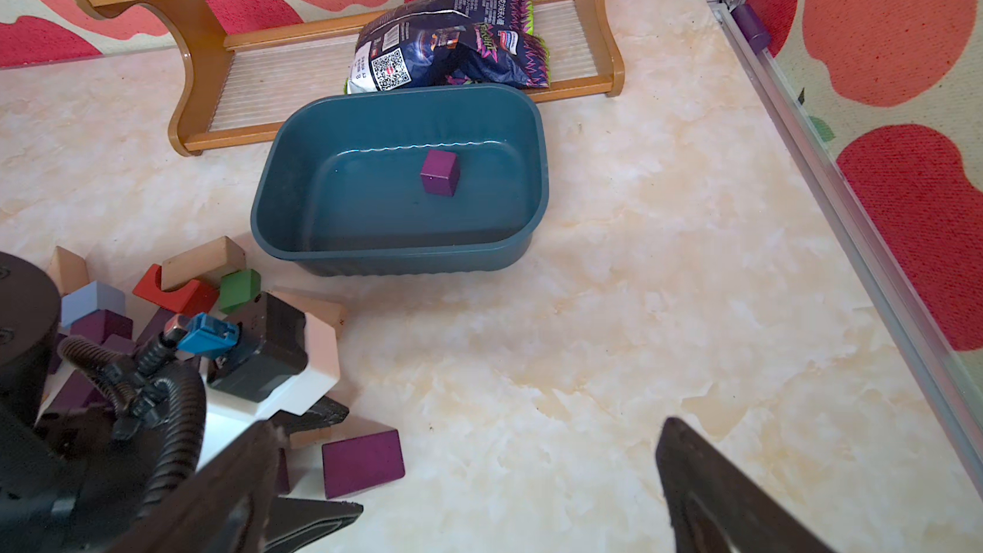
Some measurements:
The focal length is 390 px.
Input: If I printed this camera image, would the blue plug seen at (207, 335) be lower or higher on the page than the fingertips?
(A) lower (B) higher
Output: (B) higher
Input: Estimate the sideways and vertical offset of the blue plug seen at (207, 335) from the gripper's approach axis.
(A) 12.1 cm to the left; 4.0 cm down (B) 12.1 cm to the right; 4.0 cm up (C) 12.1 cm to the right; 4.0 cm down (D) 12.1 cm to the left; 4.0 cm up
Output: (A) 12.1 cm to the left; 4.0 cm down
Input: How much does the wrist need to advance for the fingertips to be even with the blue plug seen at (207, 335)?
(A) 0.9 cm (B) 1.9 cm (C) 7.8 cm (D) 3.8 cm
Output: (C) 7.8 cm
